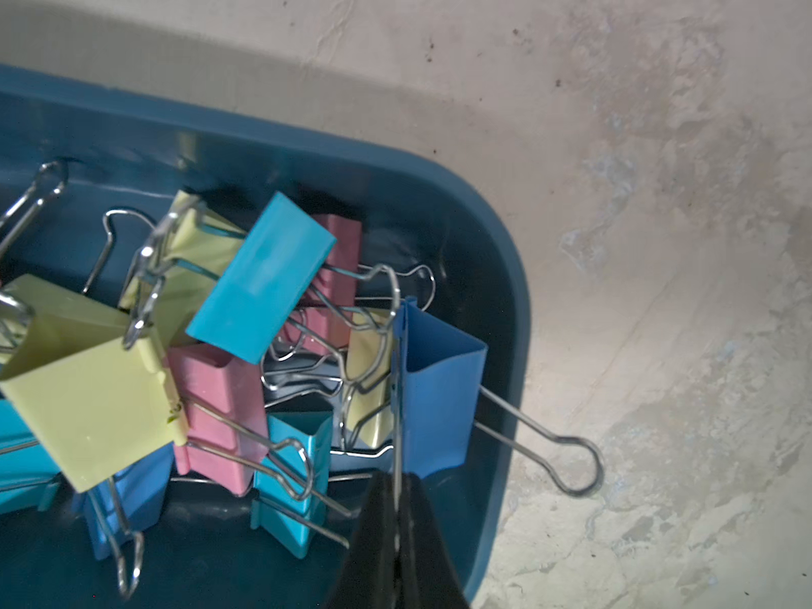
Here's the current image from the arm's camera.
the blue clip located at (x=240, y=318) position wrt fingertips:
left by 52 millimeters, then up by 33 millimeters, then forward by 36 millimeters
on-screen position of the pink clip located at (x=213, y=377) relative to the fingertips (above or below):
above
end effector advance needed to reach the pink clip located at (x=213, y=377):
34 millimeters
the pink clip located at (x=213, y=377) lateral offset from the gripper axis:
left by 66 millimeters
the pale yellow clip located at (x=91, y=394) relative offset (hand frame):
left by 93 millimeters, then up by 18 millimeters, then forward by 18 millimeters
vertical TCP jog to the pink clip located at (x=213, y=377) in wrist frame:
up by 11 millimeters
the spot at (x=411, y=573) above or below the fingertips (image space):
below
